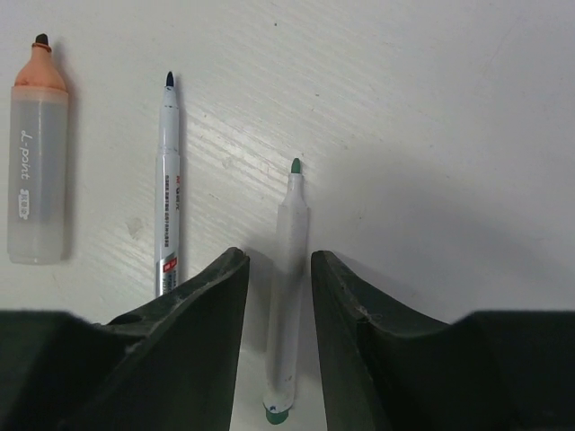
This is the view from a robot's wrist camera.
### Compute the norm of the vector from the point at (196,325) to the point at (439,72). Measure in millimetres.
136

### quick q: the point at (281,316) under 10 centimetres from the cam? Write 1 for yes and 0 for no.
0

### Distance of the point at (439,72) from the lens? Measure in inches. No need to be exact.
6

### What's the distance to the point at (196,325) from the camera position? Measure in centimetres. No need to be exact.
7

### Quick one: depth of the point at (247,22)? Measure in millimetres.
153

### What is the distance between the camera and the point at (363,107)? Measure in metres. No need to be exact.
0.15

